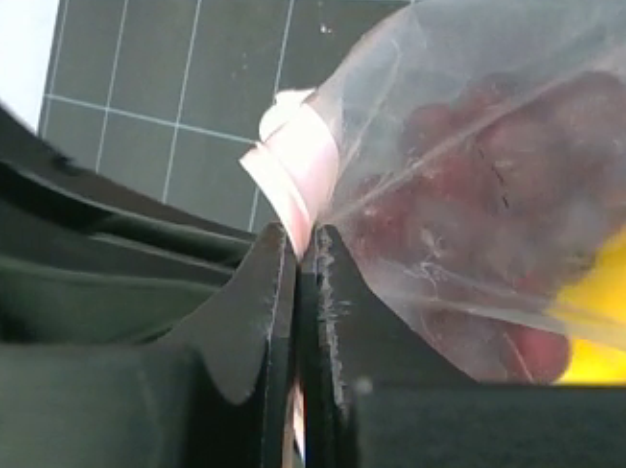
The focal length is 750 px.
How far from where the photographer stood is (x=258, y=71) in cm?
54.1

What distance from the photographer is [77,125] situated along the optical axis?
2.300ft

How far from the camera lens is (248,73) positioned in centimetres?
54.7

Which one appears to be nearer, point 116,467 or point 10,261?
point 116,467

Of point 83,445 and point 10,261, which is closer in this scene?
point 83,445

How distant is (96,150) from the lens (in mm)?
677

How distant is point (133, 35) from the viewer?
645mm

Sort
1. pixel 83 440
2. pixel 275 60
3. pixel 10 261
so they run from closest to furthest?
pixel 83 440, pixel 10 261, pixel 275 60

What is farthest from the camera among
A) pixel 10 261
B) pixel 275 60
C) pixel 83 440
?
pixel 275 60

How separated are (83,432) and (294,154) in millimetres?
99

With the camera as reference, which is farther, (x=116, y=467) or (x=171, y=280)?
(x=171, y=280)

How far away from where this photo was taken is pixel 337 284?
4.40 inches

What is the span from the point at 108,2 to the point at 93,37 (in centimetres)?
3.7

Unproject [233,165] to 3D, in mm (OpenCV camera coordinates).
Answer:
(-59, -51, 557)

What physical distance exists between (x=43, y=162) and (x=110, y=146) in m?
0.491

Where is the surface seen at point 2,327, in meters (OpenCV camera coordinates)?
(-0.071, 0.021, 0.176)

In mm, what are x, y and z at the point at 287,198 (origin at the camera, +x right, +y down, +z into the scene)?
(-4, -6, 130)

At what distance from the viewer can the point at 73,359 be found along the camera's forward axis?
0.038 metres

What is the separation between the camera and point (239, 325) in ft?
0.312

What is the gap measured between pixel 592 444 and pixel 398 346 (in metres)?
0.056

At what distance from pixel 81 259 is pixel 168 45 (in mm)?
475

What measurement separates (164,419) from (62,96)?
73.3cm

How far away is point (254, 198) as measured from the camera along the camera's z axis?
1.777 feet
